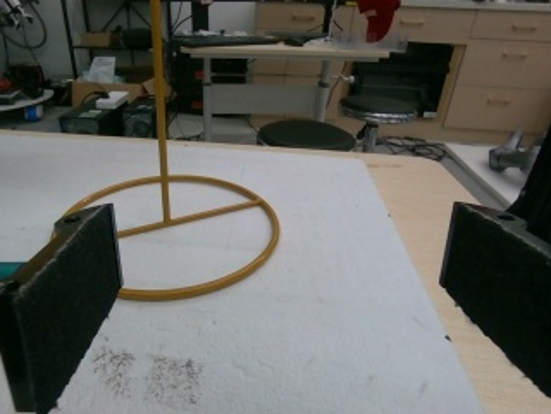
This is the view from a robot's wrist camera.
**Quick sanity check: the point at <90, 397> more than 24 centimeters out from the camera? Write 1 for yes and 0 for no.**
0

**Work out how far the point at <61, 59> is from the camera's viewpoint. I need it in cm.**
Roughly 286.6 centimeters.

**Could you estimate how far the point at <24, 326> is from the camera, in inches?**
Roughly 2.2 inches.

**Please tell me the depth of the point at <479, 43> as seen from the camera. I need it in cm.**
Roughly 240.3 centimeters.

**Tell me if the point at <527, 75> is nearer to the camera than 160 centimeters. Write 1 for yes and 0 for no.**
0

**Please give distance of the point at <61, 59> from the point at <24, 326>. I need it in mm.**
Roughly 3499 millimeters.

